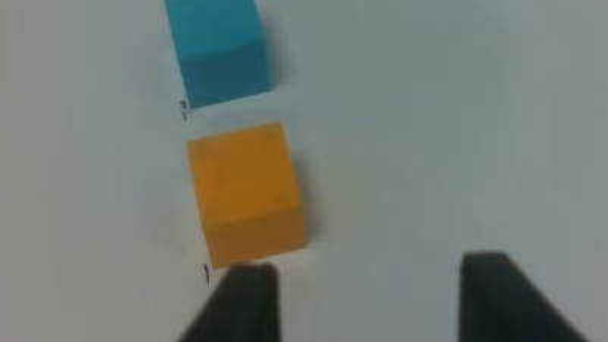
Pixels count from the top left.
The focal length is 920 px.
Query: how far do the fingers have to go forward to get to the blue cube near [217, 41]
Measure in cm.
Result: 29.2 cm
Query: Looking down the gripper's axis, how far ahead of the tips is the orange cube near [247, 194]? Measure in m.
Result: 0.223 m
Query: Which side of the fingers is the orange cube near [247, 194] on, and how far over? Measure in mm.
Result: 29 mm left
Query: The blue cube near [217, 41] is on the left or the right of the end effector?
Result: left
